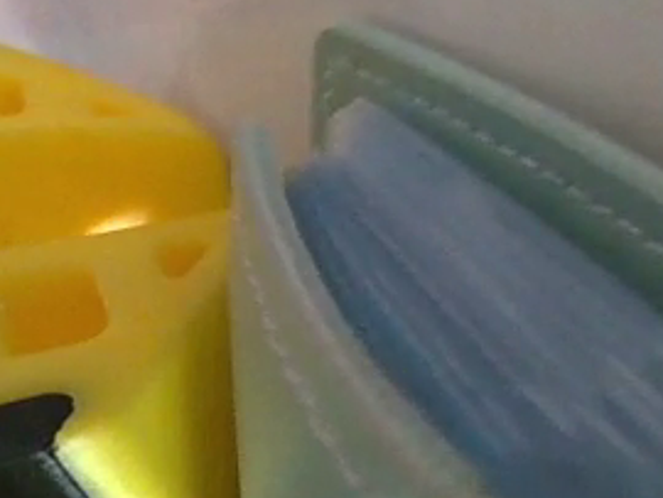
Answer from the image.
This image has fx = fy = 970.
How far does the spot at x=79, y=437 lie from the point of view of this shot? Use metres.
0.077
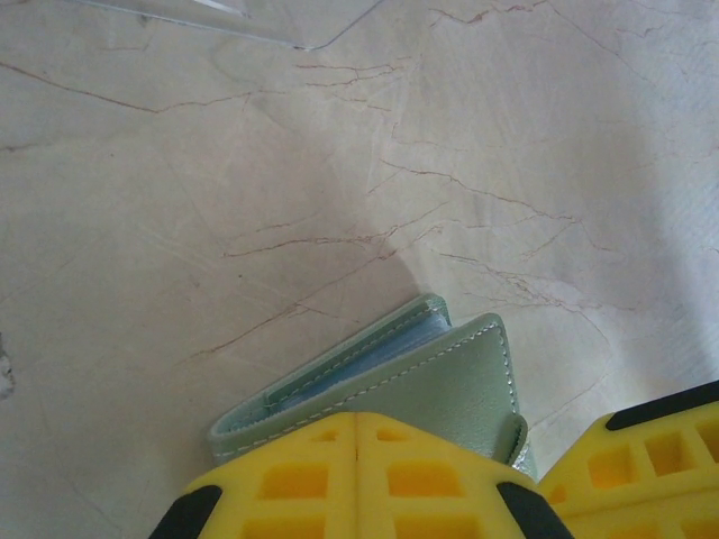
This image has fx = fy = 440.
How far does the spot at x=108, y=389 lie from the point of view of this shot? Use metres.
0.081
